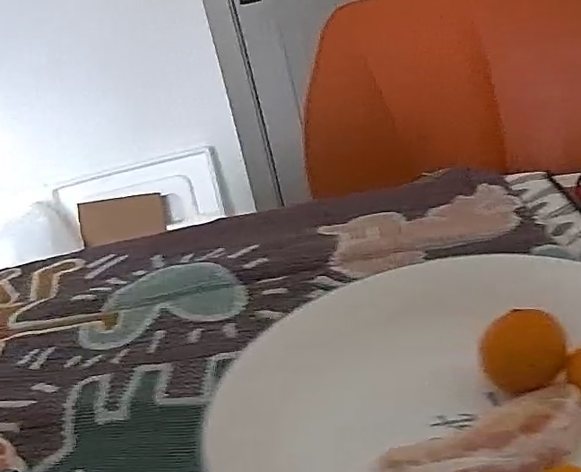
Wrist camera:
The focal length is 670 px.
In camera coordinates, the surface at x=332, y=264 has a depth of 0.436 metres.
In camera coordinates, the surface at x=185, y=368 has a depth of 0.361 metres.
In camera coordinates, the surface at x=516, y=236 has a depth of 0.409 metres.
